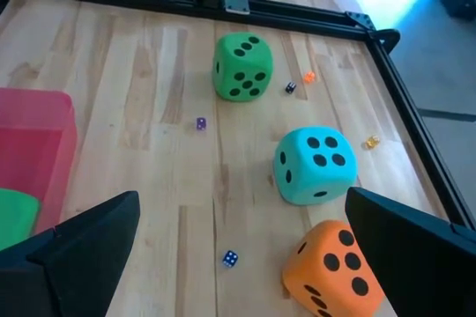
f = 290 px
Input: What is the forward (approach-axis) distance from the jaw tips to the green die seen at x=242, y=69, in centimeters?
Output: 34.3 cm.
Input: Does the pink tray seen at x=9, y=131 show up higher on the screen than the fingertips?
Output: Yes.
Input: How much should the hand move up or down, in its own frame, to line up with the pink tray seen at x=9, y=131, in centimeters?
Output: Go 4.4 cm down.
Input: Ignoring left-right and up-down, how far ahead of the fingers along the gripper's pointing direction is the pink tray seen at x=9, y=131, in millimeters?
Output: Around 263 mm to go.
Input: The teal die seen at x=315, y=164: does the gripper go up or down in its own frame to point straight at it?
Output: The gripper should go down.
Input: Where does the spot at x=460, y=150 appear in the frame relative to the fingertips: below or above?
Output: In the frame, the spot at x=460, y=150 is above the fingertips.
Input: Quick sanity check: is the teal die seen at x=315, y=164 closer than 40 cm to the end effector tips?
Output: yes
